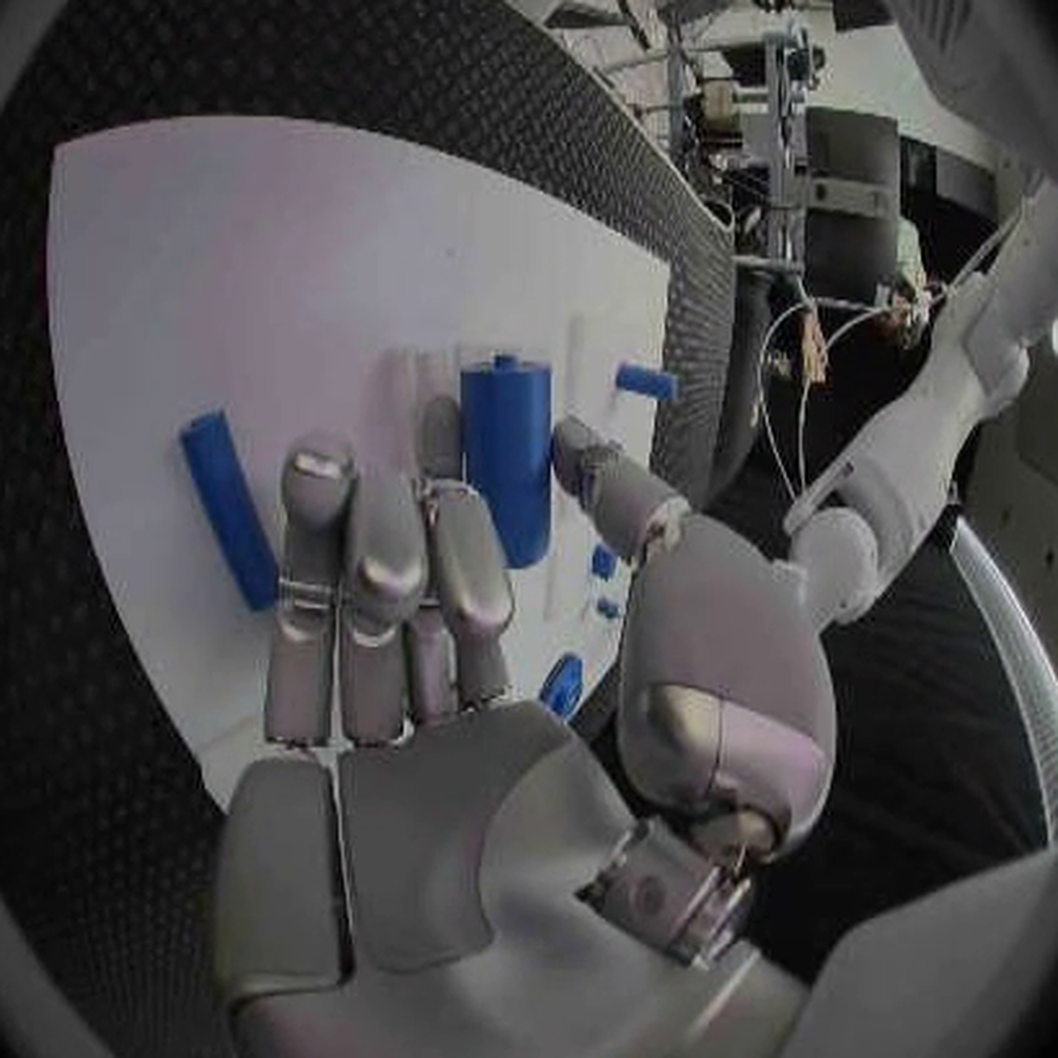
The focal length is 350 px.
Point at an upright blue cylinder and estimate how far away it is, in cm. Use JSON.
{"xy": [503, 456], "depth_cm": 12.5}
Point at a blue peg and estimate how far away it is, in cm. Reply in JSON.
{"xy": [231, 508], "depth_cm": 7.9}
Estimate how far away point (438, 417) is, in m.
0.136
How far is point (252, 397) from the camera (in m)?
0.088
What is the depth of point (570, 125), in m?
0.154
